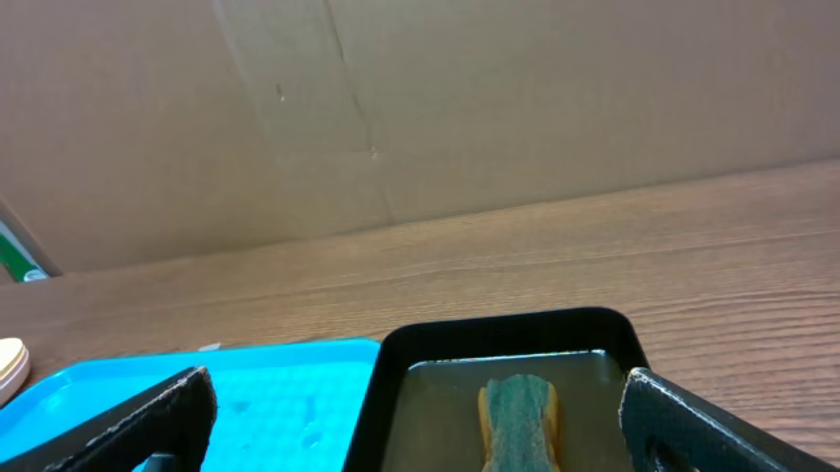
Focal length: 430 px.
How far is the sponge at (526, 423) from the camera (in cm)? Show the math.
True size ≈ 4.6 cm
Opposite edges: (482, 425), (557, 422)
Size in the image = √((557 - 482)² + (425 - 422)²) = 75 px
Depth = focal length · true size / size in the image = 430 · 4.6 / 75 = 26.4 cm
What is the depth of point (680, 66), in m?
0.504
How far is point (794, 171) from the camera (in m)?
0.521
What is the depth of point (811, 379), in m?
0.273
